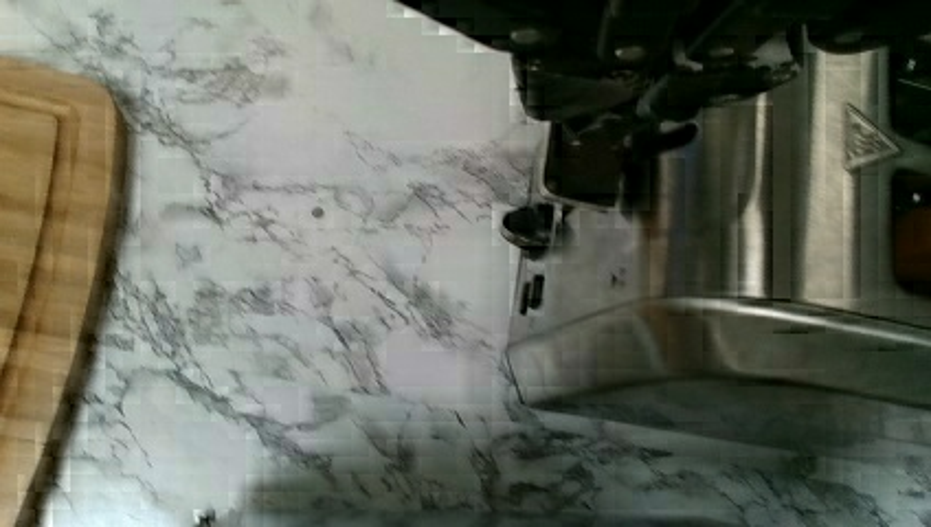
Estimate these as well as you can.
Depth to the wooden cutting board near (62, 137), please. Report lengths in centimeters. 31.2
